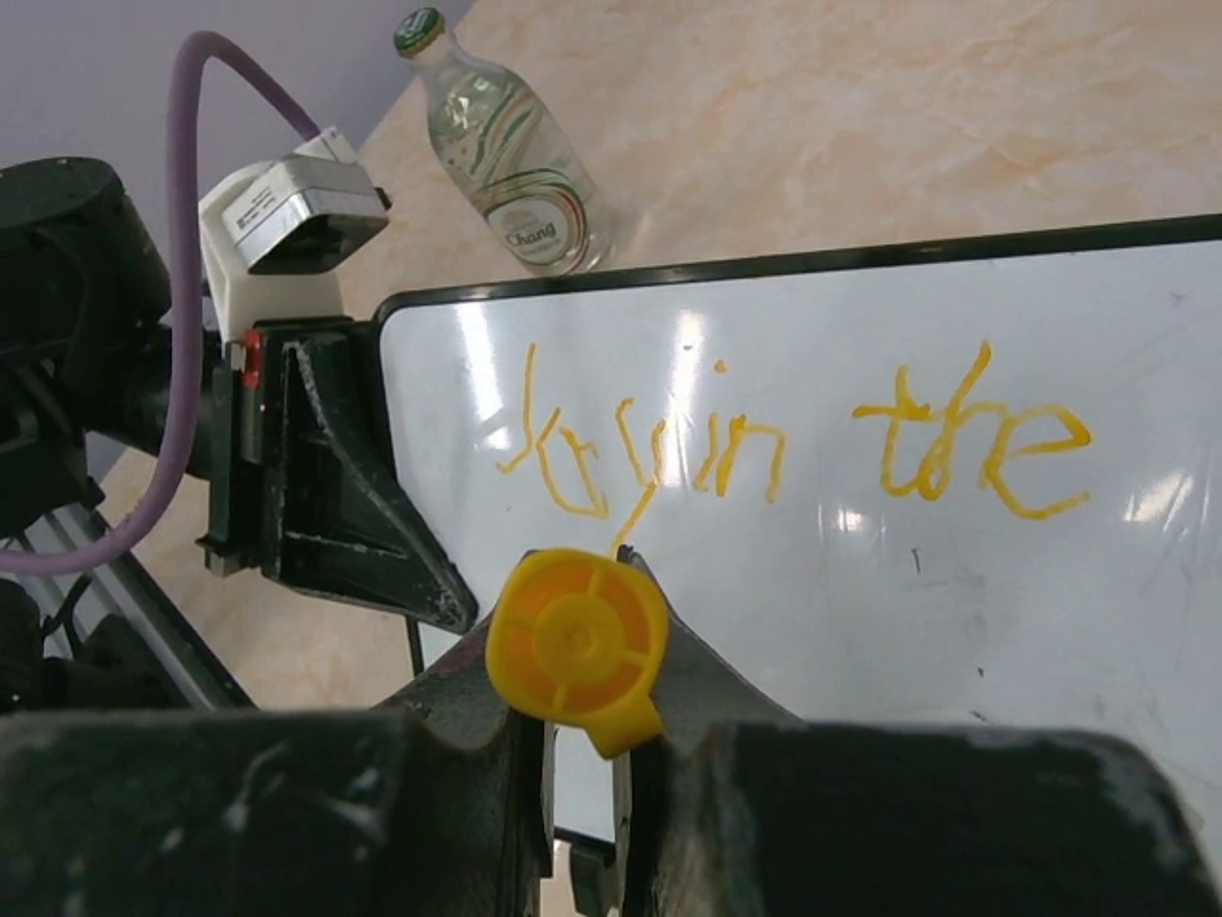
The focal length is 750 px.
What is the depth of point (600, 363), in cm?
23.6
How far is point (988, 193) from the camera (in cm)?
37.2
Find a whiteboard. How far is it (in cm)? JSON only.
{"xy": [951, 524], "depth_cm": 19.7}
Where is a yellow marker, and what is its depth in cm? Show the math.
Location: (579, 631)
Endpoints: (567, 722), (600, 557)
Size in pixels = sqrt((600 - 567)^2 + (722 - 557)^2) = 168 px
Actual size: about 1.7 cm
Distance = focal length * actual size / size in pixels = 750 * 1.7 / 168 = 7.6 cm
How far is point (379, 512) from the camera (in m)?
0.277
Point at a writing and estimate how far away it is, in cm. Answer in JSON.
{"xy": [930, 478], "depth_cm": 19.7}
